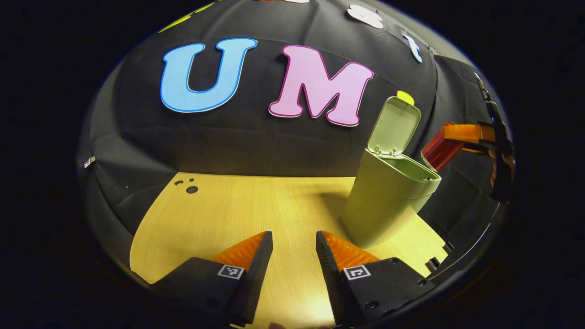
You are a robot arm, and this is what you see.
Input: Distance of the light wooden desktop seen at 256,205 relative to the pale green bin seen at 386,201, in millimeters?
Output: 395 mm
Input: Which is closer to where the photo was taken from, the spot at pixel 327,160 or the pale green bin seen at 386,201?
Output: the pale green bin seen at 386,201
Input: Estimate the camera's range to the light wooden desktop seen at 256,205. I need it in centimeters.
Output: 47.2 cm
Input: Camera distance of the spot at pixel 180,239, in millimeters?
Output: 269 mm
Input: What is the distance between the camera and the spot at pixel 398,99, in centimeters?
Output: 27.8 cm
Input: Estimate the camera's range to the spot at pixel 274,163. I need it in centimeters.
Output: 59.5 cm
